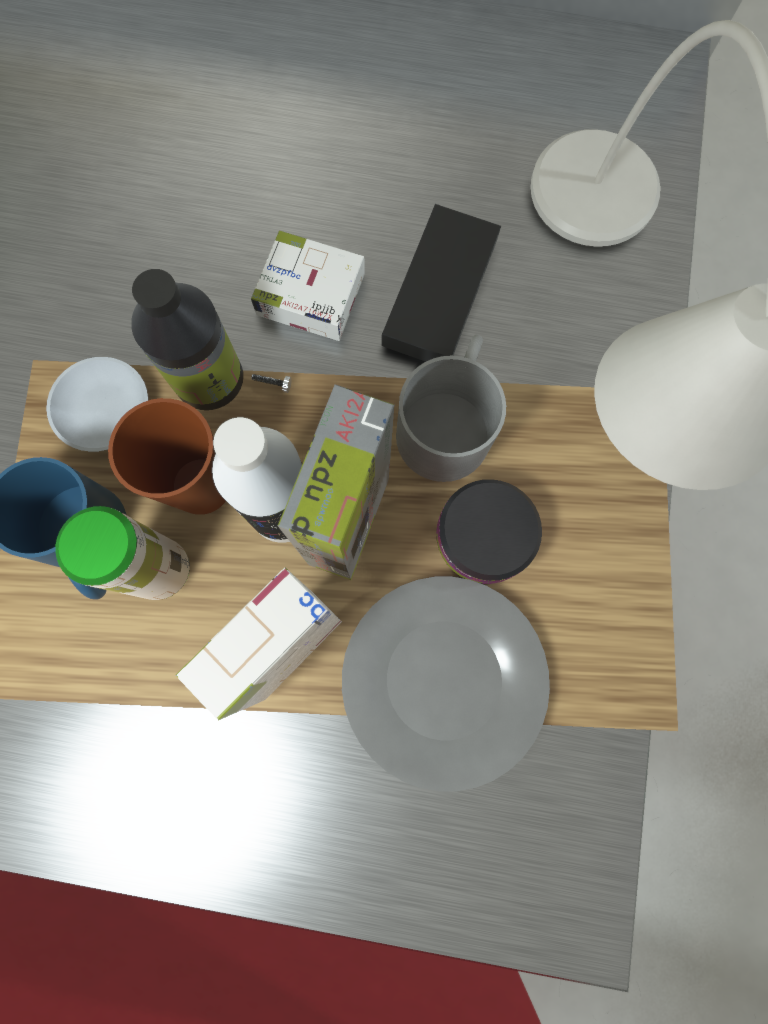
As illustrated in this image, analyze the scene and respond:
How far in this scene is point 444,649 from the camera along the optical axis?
0.542 m

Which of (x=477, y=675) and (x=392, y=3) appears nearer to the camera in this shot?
(x=477, y=675)

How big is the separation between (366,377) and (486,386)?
11.9 cm

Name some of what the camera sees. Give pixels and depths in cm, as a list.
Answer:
- can (120, 555): 42.4 cm
- plate (445, 684): 53.6 cm

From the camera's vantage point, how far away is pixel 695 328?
34.8 centimetres

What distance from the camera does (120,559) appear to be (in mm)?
424

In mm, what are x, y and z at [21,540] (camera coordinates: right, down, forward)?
(-290, 23, 521)

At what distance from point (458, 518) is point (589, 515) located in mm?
125

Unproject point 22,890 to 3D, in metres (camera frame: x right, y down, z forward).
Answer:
(-0.439, 0.460, 0.790)

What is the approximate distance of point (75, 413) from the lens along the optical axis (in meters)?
0.580

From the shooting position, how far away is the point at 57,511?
0.562 meters

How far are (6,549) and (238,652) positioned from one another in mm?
221

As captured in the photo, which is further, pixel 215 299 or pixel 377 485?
pixel 215 299

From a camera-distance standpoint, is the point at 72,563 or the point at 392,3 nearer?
the point at 72,563

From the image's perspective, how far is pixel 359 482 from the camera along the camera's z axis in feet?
1.272

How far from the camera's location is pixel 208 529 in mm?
564

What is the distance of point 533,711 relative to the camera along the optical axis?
524mm

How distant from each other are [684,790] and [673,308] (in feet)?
3.360
